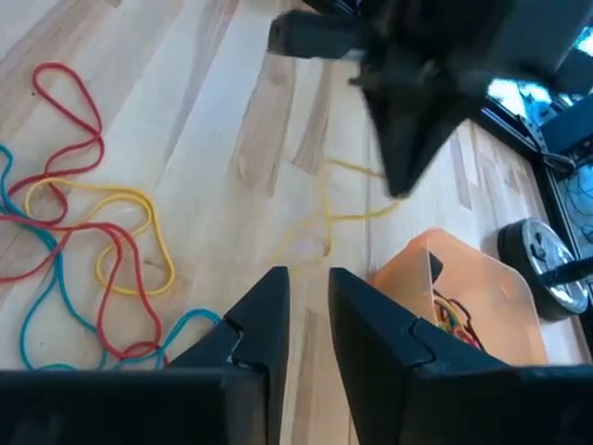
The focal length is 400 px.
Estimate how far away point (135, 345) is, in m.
0.22
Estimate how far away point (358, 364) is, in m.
0.08
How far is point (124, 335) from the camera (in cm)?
22.3
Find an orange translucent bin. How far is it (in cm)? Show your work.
Position in the image: (477, 282)
Edge pixels: (397, 255), (540, 333)
Apparent span = √((540 - 397)² + (333 - 255)²) = 163 px
Physical span ≈ 13.8 cm
Depth = focal length × physical span / apparent span = 400 × 13.8 / 163 = 33.9 cm
